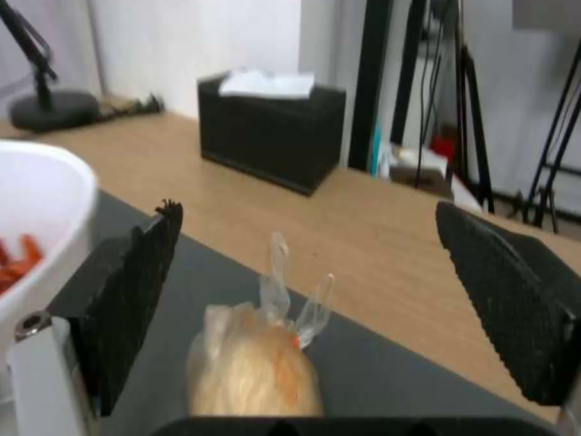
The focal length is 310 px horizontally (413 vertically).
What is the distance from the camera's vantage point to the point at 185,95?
0.629m

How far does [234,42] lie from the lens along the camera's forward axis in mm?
544

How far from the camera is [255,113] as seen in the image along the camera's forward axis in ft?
1.337

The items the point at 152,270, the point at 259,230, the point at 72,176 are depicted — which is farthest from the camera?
the point at 259,230

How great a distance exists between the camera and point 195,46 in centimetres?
58.0

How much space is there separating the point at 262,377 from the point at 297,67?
436 millimetres

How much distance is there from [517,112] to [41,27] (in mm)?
2550

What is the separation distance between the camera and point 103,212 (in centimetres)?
36.9

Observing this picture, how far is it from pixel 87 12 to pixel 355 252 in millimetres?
702

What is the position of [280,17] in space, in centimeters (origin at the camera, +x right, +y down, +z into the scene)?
(-1.6, -24.1, 49.9)

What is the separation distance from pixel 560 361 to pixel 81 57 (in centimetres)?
85.0

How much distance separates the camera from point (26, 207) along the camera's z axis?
0.819 feet

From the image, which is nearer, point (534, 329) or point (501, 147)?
point (534, 329)

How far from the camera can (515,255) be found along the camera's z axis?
87 millimetres

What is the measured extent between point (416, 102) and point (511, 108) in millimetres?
1137

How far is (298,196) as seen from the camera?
1.391 feet

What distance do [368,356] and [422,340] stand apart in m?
0.052

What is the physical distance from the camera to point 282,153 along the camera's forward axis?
1.361 ft

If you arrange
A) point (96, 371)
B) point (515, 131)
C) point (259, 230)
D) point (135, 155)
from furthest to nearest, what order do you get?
point (515, 131) > point (135, 155) > point (259, 230) > point (96, 371)

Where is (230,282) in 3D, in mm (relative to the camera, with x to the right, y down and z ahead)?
(-56, 46, 297)

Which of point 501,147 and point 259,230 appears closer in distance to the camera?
point 259,230

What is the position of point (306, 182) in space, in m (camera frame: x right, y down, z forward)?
(0.022, -0.035, 0.418)
